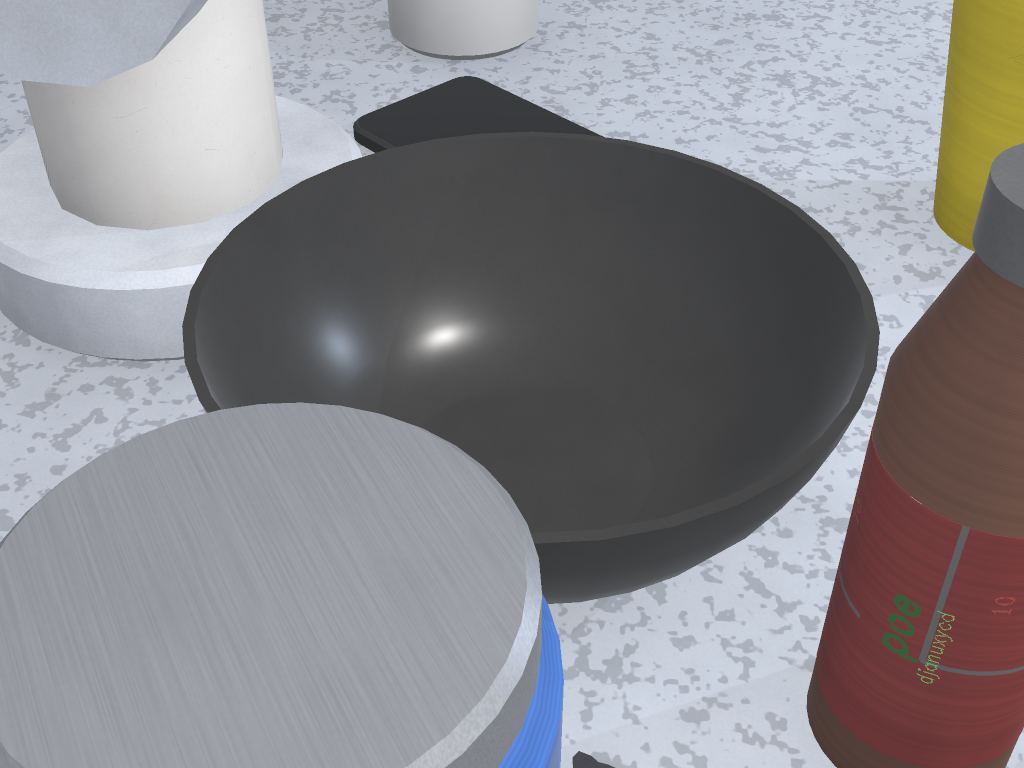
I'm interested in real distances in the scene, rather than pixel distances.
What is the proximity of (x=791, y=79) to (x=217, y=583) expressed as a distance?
1.508ft

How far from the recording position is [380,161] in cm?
37.1

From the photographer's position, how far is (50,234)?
1.286ft

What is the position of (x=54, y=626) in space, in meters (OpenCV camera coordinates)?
(-0.058, 0.031, 0.156)

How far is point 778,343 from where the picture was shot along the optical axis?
348 mm

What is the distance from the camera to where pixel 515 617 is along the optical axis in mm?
156

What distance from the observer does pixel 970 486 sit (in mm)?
215

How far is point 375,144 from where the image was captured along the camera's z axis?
19.64 inches

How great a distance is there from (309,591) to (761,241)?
0.759 ft

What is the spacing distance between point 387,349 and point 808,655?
15.4cm

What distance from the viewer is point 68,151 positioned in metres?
0.383

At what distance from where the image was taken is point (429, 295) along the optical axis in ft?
1.266

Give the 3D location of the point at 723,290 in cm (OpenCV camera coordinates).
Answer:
(6.4, -2.8, 36.8)

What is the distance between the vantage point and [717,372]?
363 millimetres

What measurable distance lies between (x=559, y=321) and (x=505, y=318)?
0.057 feet

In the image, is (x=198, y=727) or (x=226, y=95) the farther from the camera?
(x=226, y=95)

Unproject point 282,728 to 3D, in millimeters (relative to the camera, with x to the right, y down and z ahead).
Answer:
(-27, 40, 144)

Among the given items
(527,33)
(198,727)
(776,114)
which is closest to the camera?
(198,727)

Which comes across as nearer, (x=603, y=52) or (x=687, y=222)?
(x=687, y=222)

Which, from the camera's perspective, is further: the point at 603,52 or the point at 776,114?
the point at 603,52

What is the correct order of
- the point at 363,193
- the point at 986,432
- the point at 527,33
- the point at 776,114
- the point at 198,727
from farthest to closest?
the point at 527,33
the point at 776,114
the point at 363,193
the point at 986,432
the point at 198,727

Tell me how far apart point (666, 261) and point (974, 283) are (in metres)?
0.174

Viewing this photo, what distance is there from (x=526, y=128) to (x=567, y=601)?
0.888ft
